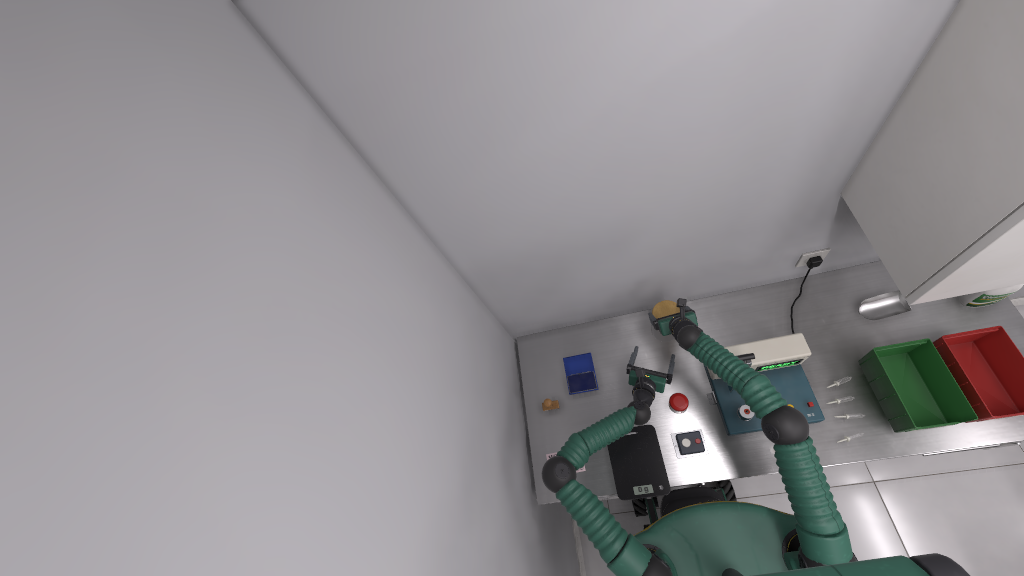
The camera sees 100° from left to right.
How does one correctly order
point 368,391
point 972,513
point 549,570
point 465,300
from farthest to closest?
point 972,513 → point 549,570 → point 465,300 → point 368,391

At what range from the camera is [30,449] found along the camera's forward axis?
288 mm

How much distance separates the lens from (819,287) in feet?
5.003

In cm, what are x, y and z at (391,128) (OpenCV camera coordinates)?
(-22.3, -29.5, 79.3)

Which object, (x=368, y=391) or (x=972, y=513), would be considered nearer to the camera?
(x=368, y=391)

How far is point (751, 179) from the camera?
104.0cm

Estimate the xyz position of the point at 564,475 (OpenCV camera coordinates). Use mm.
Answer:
(137, 488, 1117)

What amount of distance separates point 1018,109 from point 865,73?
229 millimetres

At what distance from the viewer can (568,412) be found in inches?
62.10

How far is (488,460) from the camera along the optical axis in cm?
115.8

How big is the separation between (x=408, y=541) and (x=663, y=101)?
0.894m

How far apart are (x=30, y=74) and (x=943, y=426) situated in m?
1.923

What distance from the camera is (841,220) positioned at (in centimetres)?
125.1

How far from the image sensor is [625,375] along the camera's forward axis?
1.578 m

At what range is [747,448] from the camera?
4.511 feet

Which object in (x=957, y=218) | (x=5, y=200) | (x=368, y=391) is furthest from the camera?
(x=957, y=218)

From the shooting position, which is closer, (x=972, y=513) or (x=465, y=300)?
(x=465, y=300)

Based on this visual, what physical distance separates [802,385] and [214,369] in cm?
155.3

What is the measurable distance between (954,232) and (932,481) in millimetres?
1792

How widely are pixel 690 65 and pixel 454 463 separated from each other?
90.8 cm

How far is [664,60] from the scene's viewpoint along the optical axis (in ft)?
2.403

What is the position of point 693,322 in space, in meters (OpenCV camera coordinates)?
(0.559, 0.106, 1.323)

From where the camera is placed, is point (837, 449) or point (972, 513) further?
point (972, 513)
